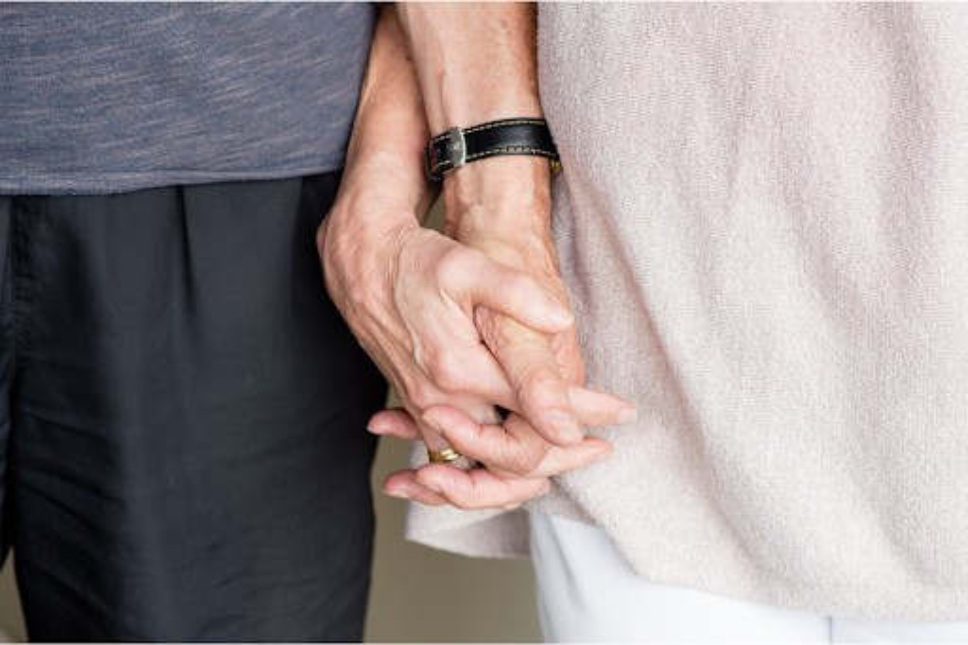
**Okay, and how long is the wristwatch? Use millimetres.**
66 millimeters

